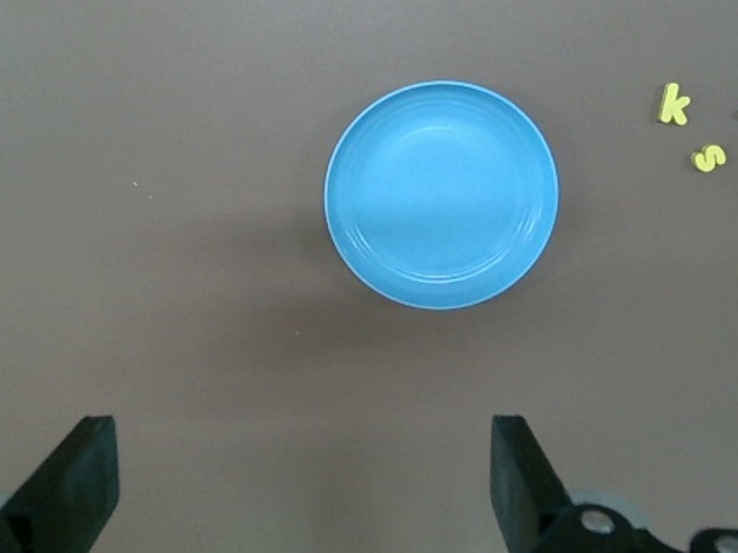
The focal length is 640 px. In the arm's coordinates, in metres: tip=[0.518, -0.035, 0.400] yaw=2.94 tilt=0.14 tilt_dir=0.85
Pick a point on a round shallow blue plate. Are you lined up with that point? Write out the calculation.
Round shallow blue plate: at (441, 197)
Spot straight below the gripper: (365, 165)
Error right in the picture ≈ 0.066 m
Error up in the picture ≈ -0.029 m
Picture right, in the arm's axes = (cos(yaw), sin(yaw)) = (cos(2.94), sin(2.94)) = (-0.980, 0.200)
Picture up, in the arm's axes = (-sin(yaw), cos(yaw)) = (-0.200, -0.980)
Move = error right × picture right + error up × picture up = 0.066 × (-0.980, 0.200) + (-0.029) × (-0.200, -0.980) = (-0.059, 0.042) m
Target = tip + move = (0.518, -0.035) + (-0.059, 0.042) = (0.459, 0.007) m
Length of the move = √((-0.059)² + 0.042²) = 0.072 m
Lined up (within 0.02 m)? 0.072 ≥ 0.02, so no
